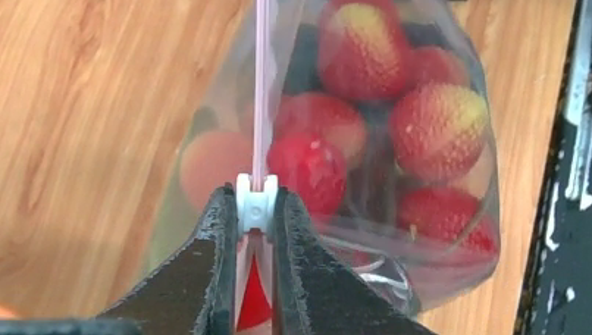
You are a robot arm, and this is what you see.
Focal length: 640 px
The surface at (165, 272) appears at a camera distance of 9 cm.
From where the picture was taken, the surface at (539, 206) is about 45 cm away.
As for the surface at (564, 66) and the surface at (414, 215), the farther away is the surface at (564, 66).
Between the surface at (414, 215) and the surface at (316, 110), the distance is 5 cm.
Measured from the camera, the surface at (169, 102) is 49 cm away.
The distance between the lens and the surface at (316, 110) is 18 cm.
